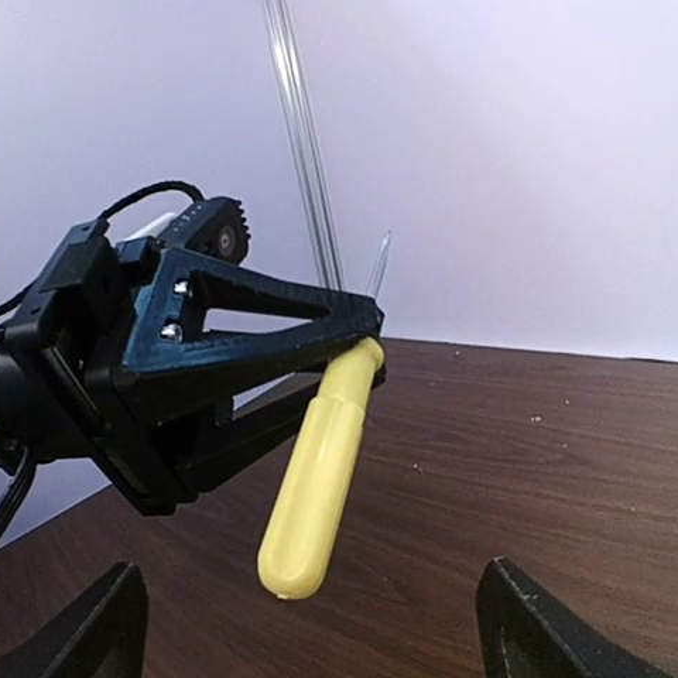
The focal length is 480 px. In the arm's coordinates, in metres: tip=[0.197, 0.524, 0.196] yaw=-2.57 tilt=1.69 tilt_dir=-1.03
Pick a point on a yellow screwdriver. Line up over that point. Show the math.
Yellow screwdriver: pixel (295, 550)
Going straight down, the gripper lands: below the picture
Gap right in the picture ≈ -0.004 m
Gap up in the picture ≈ 0.013 m
Picture right, in the arm's axes = (cos(yaw), sin(yaw)) = (cos(-2.57), sin(-2.57)) = (-0.841, -0.541)
Picture up, in the arm's axes = (-sin(yaw), cos(yaw)) = (0.541, -0.841)
Move = gap right * picture right + gap up * picture up = -0.004 * (-0.841, -0.541) + 0.013 * (0.541, -0.841) = (0.010, -0.009) m
New position = tip + move = (0.197, 0.524) + (0.010, -0.009) = (0.207, 0.515) m
Length of the move = sqrt(0.010^2 + (-0.009)^2) = 0.013 m
Lined up before the move (within 0.02 m)? 0.013 < 0.02, so yes
